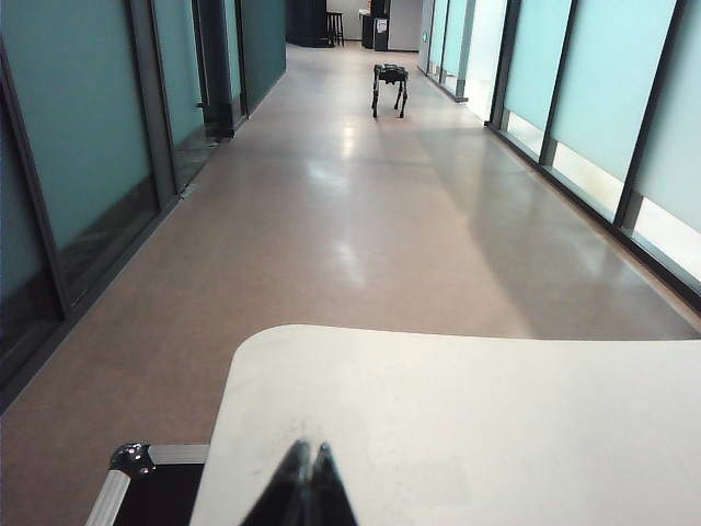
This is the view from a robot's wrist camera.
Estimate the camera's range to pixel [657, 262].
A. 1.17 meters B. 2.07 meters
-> B. 2.07 meters
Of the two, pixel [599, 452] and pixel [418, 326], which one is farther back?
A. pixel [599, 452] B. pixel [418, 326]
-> B. pixel [418, 326]
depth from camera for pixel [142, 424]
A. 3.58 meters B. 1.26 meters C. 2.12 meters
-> B. 1.26 meters
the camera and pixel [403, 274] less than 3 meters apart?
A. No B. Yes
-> B. Yes
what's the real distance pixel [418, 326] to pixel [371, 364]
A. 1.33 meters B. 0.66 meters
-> A. 1.33 meters
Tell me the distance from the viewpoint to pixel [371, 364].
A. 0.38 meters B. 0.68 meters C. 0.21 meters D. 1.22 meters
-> A. 0.38 meters
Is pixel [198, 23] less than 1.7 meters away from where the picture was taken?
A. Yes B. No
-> B. No
